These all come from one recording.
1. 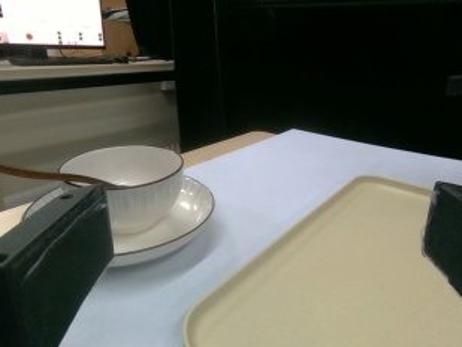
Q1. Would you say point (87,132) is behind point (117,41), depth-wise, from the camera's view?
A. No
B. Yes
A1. A

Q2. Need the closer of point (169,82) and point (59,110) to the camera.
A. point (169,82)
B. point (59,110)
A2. B

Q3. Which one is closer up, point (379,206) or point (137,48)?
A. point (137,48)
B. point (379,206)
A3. B

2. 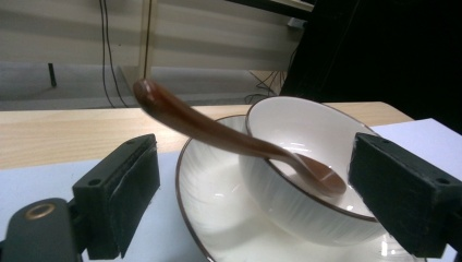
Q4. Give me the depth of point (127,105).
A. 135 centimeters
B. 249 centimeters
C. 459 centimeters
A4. A

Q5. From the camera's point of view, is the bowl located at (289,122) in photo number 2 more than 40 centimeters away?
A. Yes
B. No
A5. B

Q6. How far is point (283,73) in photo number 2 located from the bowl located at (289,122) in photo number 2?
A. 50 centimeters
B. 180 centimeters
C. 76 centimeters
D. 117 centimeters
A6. B

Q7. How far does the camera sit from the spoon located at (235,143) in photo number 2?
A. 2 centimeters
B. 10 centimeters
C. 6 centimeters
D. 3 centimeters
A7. B

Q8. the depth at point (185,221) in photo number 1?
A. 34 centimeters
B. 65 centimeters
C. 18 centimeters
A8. A

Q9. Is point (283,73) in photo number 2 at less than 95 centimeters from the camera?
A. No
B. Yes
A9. A

